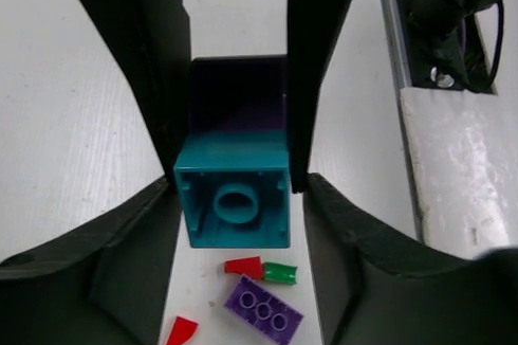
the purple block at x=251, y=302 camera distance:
35.0 centimetres
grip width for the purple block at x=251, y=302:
3.1 centimetres
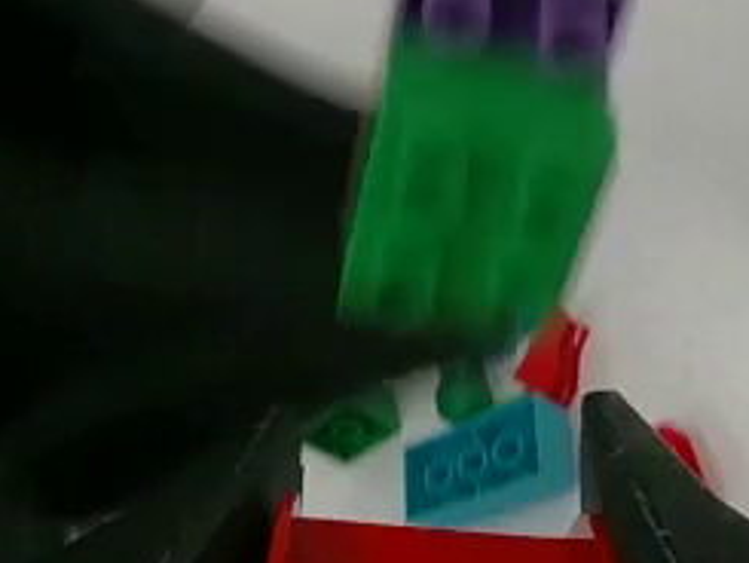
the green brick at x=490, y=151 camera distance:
15.0 centimetres
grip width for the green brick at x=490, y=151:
3.0 centimetres
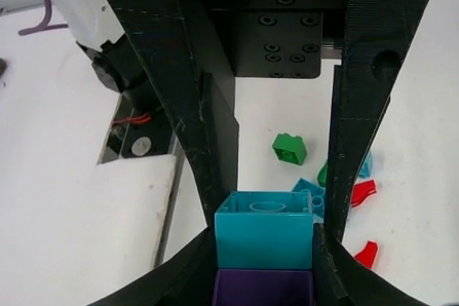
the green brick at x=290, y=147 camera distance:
46.9 centimetres
